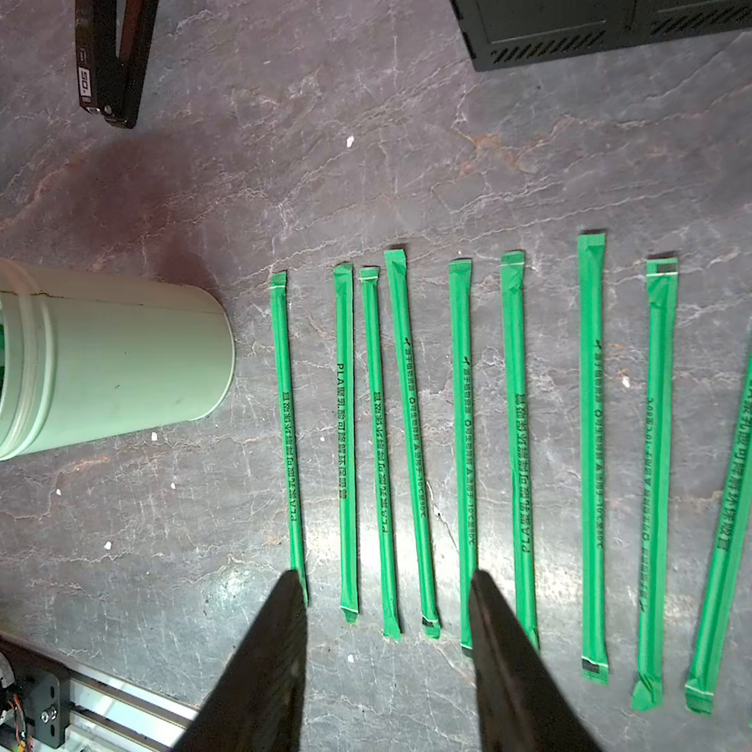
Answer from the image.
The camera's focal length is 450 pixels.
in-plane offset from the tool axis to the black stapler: Left by 9.3 in, up by 4.7 in.
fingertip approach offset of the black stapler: 14.2 in.
